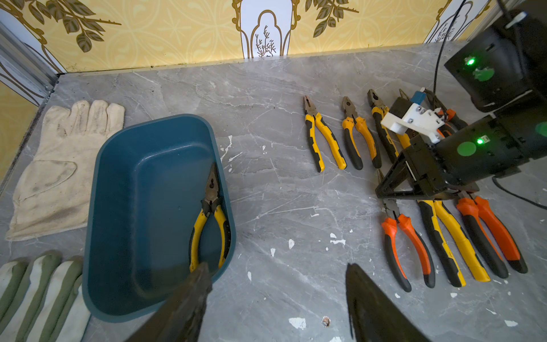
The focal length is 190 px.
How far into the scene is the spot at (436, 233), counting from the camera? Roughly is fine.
0.29 m
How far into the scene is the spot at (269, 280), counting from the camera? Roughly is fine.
0.26 m
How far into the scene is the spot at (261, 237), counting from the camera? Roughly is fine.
0.29 m
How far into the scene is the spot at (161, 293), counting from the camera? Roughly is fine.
0.25 m
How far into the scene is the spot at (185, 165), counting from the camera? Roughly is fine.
0.33 m
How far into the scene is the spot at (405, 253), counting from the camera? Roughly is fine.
0.29 m
